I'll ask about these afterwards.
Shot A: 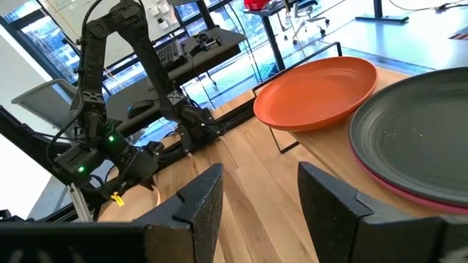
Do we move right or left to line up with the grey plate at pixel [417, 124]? Right.
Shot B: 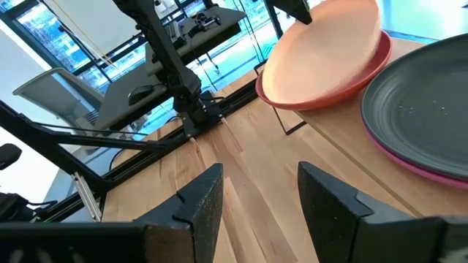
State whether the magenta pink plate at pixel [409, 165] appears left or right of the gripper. Right.
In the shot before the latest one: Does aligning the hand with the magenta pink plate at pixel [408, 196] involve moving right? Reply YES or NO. YES.
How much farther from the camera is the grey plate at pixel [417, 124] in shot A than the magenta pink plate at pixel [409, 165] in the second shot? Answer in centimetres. 7.5 cm.
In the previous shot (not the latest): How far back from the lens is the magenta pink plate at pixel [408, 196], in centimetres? Approx. 21.5 cm.
